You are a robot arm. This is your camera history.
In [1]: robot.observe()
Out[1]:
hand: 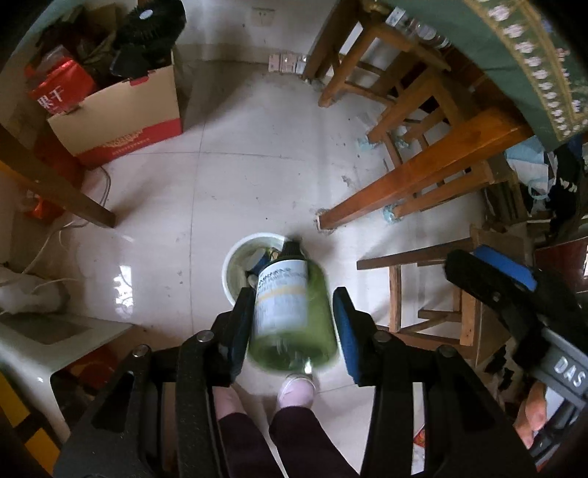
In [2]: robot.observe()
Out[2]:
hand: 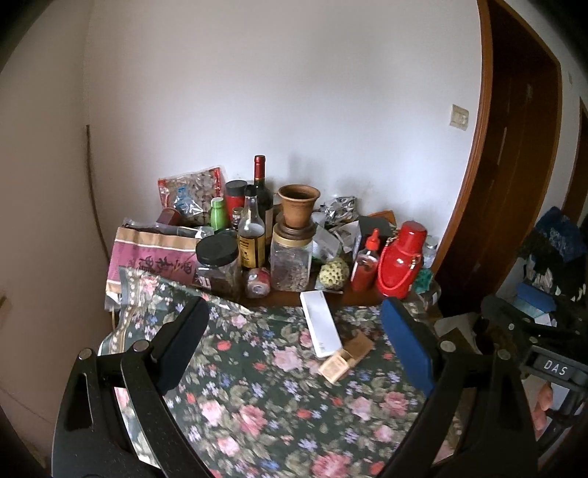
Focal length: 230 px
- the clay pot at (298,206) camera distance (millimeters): 438
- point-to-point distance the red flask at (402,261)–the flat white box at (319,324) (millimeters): 229
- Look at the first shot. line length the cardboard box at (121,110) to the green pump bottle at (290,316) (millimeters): 619
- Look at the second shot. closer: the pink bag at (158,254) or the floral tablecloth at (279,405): floral tablecloth
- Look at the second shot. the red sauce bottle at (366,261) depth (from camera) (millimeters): 511
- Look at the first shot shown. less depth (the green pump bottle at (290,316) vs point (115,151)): green pump bottle at (290,316)
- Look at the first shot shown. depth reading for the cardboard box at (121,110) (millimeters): 369
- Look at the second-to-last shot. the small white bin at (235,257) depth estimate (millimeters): 468
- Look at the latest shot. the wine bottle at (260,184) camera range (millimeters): 543
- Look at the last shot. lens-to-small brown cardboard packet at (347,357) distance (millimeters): 351
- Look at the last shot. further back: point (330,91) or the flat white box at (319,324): point (330,91)
